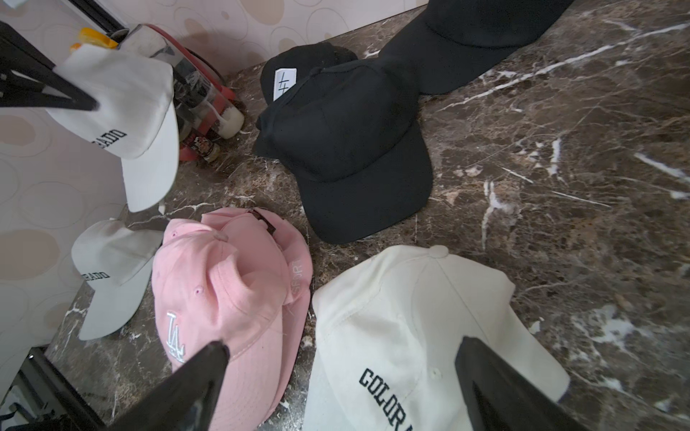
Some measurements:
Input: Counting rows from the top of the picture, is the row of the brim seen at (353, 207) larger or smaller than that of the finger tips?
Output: smaller
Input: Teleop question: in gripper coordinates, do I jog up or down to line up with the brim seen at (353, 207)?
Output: down
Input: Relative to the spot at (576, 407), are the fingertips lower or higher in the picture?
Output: higher
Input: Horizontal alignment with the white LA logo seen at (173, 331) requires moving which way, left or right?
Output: left
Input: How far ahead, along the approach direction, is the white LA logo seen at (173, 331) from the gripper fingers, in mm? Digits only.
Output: 84
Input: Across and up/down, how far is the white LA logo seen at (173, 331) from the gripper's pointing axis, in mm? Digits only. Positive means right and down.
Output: [-152, 94]
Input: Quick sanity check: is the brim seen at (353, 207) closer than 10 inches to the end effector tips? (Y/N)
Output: Y
